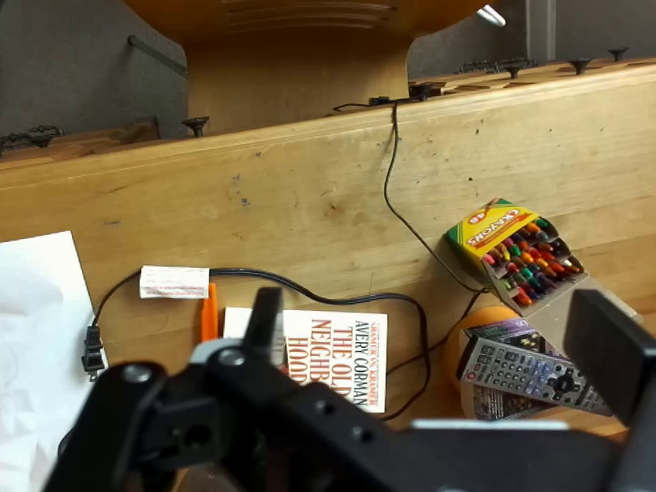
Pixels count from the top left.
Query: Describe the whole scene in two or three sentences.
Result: A robot gripper is above a worn wooden table, with a chair pushed up to the far edge. On the table are an open box of crayons, a grey remote control, a paperback book, black cords and some white paper. An orange object lies partly under the remote, and another sits beside the book.
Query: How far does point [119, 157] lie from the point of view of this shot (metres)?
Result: 0.501
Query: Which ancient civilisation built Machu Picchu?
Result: The Inca
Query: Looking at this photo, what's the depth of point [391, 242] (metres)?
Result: 0.576
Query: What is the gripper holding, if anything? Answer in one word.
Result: Nothing
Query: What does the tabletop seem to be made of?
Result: Light-coloured wood
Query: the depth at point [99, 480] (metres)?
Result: 0.080
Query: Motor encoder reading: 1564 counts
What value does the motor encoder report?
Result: 1564 counts
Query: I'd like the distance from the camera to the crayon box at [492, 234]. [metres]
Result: 0.530
